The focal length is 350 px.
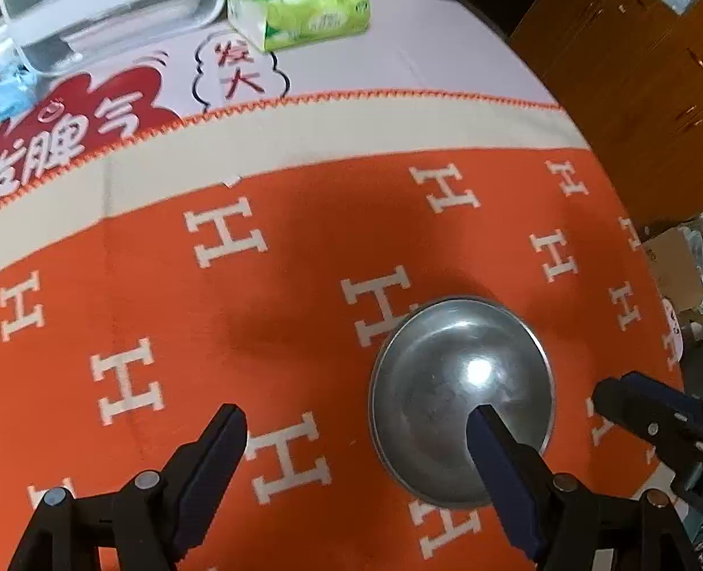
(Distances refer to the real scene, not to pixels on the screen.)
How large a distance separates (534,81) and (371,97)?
28.8 centimetres

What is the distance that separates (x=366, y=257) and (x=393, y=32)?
331 millimetres

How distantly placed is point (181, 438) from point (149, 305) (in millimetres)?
85

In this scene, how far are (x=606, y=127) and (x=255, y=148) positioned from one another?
1712 mm

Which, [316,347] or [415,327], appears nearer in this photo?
[415,327]

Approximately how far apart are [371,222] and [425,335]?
0.11 metres

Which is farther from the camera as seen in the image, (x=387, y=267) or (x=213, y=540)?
(x=387, y=267)

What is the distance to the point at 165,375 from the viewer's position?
7.31 inches

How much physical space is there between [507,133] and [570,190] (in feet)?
0.30

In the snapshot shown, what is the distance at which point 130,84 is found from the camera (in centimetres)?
25.9

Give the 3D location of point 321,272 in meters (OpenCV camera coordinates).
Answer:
(-0.019, -0.008, 0.228)

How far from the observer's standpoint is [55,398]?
6.34 inches

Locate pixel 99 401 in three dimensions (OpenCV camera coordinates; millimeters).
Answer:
(-158, 68, 169)

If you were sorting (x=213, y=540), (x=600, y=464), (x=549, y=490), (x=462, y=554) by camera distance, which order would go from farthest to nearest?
(x=600, y=464), (x=462, y=554), (x=213, y=540), (x=549, y=490)

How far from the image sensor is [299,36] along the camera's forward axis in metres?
0.30

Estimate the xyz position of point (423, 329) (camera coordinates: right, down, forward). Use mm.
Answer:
(36, 21, 170)

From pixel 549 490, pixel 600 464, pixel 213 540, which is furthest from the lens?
pixel 600 464

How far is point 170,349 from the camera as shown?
0.19 m

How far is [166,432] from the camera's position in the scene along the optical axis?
17.4 cm

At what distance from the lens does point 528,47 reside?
1.46 metres

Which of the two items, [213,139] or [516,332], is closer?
[516,332]

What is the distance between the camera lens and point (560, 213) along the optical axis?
301 mm

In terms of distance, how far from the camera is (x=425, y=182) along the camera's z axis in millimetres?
273
